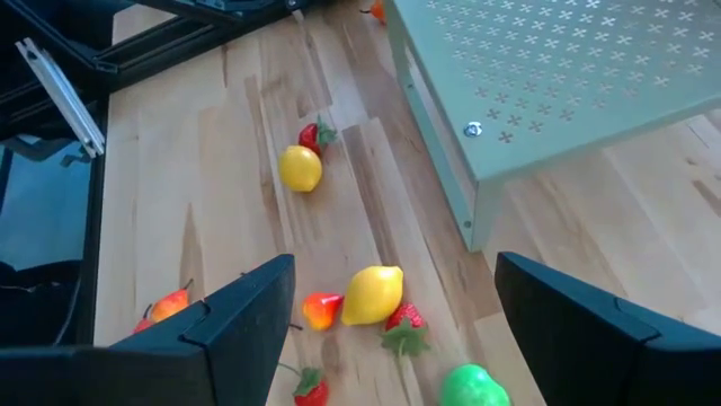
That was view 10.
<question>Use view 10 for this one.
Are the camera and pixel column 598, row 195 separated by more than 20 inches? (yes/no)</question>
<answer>no</answer>
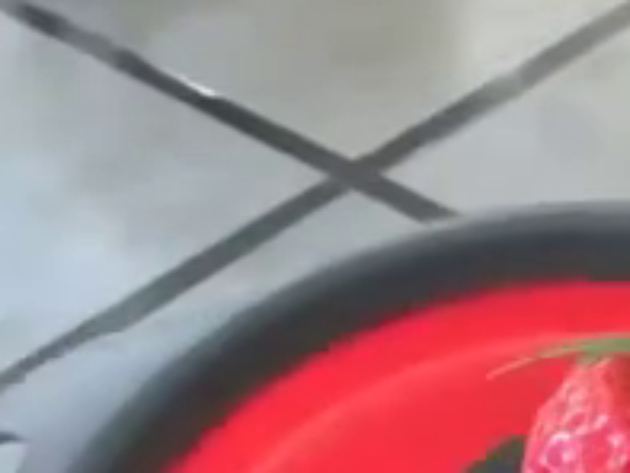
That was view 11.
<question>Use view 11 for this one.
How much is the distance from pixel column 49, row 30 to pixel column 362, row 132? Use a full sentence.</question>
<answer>In the real scene, pixel column 49, row 30 and pixel column 362, row 132 are separated by 40.6 inches, point to point.</answer>
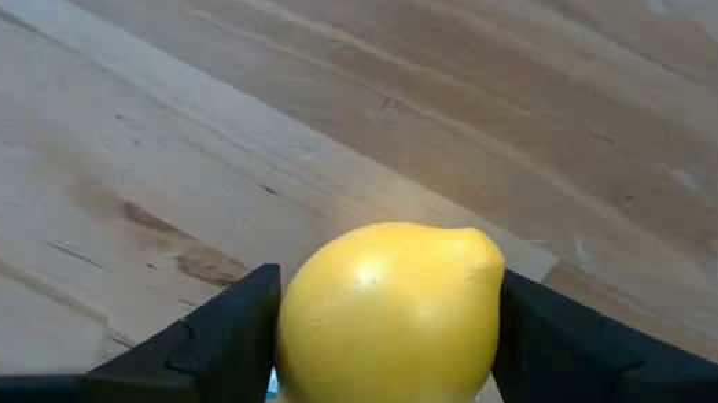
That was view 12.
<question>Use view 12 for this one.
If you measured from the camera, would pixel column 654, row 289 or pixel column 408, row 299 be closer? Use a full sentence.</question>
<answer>Between pixel column 654, row 289 and pixel column 408, row 299, the one that comes first in depth is pixel column 408, row 299.</answer>
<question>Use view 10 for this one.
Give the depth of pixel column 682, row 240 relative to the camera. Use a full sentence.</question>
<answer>In camera coordinates, pixel column 682, row 240 has a depth of 11.1 inches.</answer>
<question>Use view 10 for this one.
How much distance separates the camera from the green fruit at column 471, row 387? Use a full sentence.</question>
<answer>Measured from the camera, the green fruit at column 471, row 387 is 10.3 inches away.</answer>
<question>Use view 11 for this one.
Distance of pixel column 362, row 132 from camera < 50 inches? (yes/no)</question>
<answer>no</answer>
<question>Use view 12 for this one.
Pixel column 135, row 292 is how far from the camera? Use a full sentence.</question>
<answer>From the lens, pixel column 135, row 292 is about 5.0 inches away.</answer>
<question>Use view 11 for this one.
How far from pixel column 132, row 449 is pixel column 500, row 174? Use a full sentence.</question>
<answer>The distance separating pixel column 500, row 174 and pixel column 132, row 449 is roughly 83.1 inches.</answer>
